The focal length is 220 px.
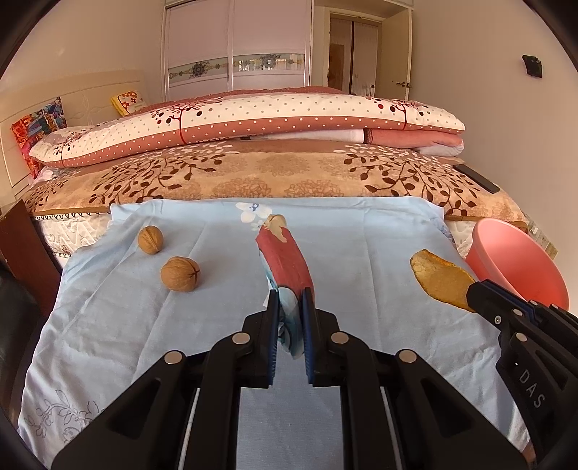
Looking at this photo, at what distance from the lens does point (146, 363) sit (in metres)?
0.131

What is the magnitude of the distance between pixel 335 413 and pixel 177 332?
139 mm

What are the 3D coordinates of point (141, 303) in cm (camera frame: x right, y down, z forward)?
(-14.5, 6.3, 17.6)

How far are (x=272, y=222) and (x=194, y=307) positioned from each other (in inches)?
4.35

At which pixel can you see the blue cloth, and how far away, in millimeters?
[224,311], 181 millimeters

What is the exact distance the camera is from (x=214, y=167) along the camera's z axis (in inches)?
16.42

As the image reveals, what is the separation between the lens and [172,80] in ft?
6.255

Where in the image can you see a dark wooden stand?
[22,253]

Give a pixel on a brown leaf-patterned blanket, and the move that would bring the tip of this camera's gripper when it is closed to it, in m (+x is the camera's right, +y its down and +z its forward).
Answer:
(275, 170), offset (-0.027, -0.161, 0.268)

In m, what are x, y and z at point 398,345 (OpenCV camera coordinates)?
(0.091, 0.089, 0.155)

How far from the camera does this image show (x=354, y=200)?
1.031 ft

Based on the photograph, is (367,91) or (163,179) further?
(367,91)

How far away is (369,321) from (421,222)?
0.191 metres

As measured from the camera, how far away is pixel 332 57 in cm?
246.1

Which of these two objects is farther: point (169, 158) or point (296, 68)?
point (296, 68)

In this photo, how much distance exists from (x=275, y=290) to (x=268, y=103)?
0.530 metres

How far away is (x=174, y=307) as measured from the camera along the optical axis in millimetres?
178

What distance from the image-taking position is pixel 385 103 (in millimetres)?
473

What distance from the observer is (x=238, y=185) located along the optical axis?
1.211 ft

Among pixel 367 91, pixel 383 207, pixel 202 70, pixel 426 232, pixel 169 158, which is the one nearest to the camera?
pixel 426 232
